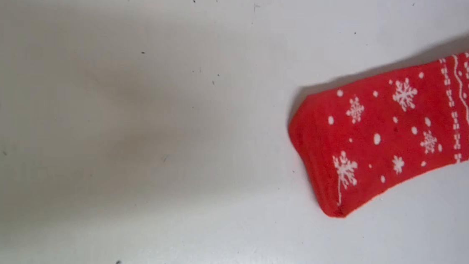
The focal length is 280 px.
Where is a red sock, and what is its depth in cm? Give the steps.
Position in the image: (410, 120)
Edges: (403, 69), (445, 165)
Size in pixels = √((445 - 403)² + (165 - 69)²) = 105 px
Actual size ≈ 7.6 cm
Distance = focal length · actual size / size in pixels = 280 · 7.6 / 105 = 20.3 cm
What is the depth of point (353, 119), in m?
0.191
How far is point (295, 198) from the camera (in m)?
0.184
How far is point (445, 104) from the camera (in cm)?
21.8
